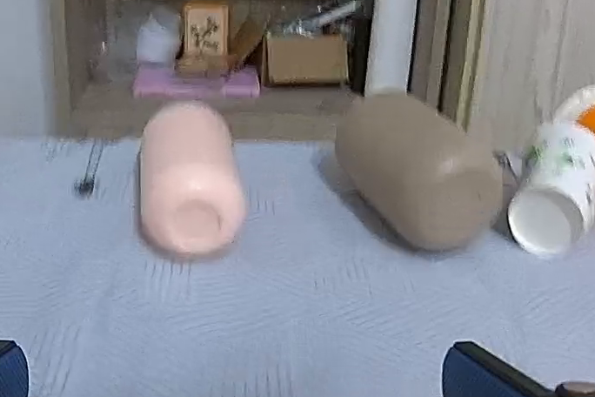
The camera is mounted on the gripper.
Would turning the camera left reduce the error in centring the white cup seen at column 565, row 186?
A: no
B: yes
-> A
Picture this frame reflected across its horizontal center line. On which side of the white cup seen at column 565, row 186, left or right, does the pink cup seen at column 193, row 210 land?
A: right
B: left
-> B
